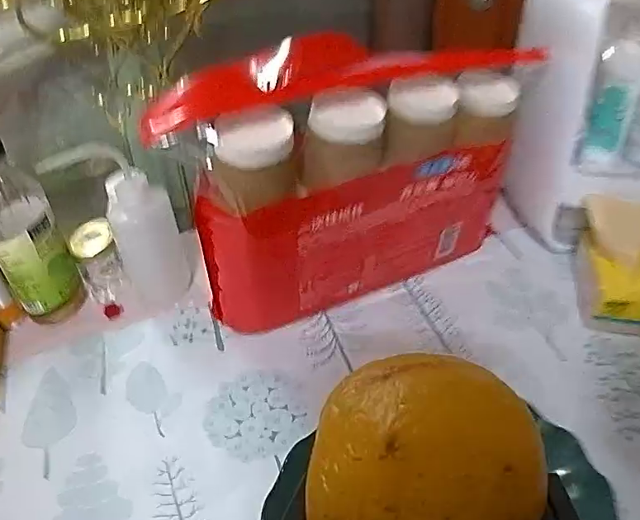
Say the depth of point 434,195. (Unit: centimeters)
41.6
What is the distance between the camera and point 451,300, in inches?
18.3
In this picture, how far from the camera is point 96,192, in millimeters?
459
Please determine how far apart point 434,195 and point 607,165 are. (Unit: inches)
7.3
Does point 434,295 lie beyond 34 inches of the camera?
nope
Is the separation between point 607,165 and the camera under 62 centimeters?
yep
